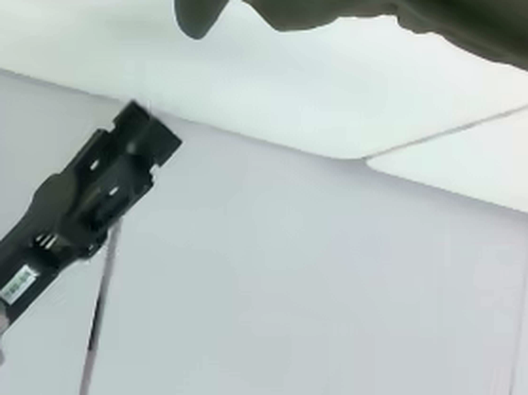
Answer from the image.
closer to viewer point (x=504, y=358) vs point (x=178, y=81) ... point (x=178, y=81)
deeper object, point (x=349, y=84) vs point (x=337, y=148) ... point (x=337, y=148)
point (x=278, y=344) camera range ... 92.4 cm
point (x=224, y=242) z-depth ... 92.0 cm
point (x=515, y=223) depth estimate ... 101.9 cm
